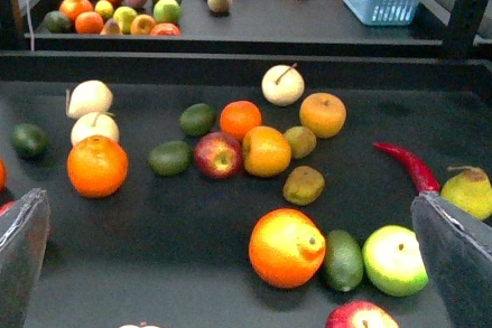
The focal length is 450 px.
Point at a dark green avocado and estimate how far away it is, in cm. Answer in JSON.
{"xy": [343, 261], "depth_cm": 57.3}
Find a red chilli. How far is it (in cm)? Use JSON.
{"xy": [407, 165], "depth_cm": 77.8}
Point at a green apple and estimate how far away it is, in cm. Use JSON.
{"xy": [395, 260], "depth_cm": 55.8}
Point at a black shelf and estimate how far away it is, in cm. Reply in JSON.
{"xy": [168, 270], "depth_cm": 60.7}
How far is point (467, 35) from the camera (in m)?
1.054
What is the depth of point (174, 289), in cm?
58.2
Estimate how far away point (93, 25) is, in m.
1.347
